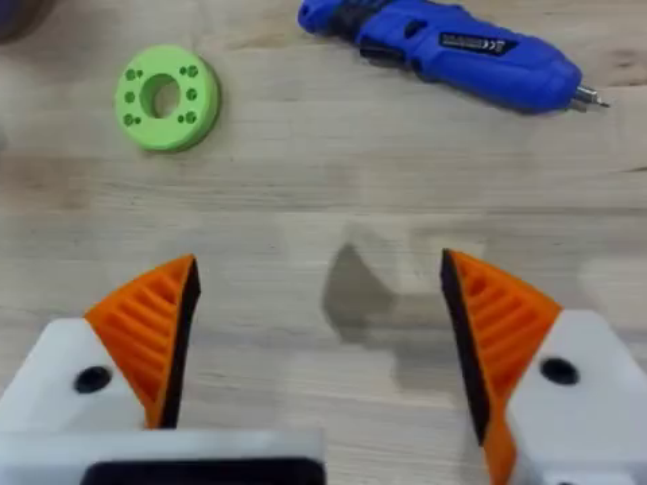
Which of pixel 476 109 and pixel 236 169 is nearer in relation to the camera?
pixel 476 109

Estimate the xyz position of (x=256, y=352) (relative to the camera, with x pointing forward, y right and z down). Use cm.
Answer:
(40.5, -5.5, 9.0)

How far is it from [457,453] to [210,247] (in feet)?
0.824

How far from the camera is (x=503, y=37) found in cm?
32.9

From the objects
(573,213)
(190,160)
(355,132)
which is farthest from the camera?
(190,160)

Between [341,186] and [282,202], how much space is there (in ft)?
0.166

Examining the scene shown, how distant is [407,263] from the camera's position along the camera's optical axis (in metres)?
0.380

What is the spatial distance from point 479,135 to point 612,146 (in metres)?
0.091

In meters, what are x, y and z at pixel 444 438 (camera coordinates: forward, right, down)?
(0.373, 0.090, 0.147)

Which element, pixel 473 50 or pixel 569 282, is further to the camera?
pixel 569 282

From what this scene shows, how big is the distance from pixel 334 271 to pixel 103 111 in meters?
0.256

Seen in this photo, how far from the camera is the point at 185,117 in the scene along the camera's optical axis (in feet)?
1.314

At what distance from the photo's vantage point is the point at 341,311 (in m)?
0.391

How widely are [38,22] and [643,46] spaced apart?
0.509 m

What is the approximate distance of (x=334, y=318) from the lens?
1.285ft

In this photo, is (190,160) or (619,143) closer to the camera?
(619,143)

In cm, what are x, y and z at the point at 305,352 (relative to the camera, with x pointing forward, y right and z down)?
(39.6, -1.5, 8.8)

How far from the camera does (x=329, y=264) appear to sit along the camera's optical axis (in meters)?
0.393

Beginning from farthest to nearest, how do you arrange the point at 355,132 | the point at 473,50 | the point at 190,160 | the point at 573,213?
the point at 190,160, the point at 355,132, the point at 573,213, the point at 473,50

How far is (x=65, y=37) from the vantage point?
0.448 metres

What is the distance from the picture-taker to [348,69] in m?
0.392

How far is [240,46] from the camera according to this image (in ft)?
1.350

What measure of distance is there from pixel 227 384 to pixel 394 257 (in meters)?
0.174
